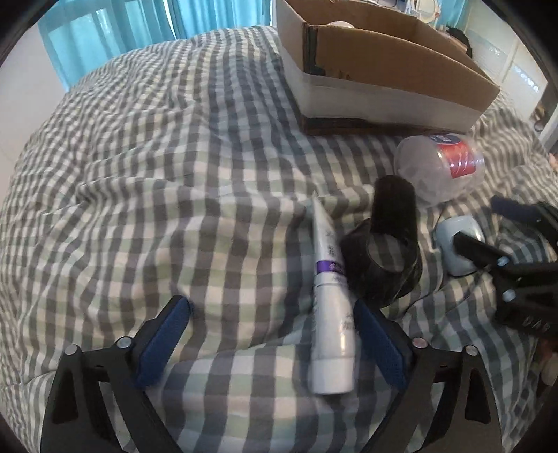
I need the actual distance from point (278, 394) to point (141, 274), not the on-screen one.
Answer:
10.1 centimetres
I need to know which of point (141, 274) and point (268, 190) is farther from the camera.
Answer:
point (268, 190)
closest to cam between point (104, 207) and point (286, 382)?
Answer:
point (286, 382)
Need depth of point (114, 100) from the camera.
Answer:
19.9 centimetres
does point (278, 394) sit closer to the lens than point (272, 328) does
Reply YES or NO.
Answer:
YES
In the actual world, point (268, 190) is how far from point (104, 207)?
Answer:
13.6 centimetres
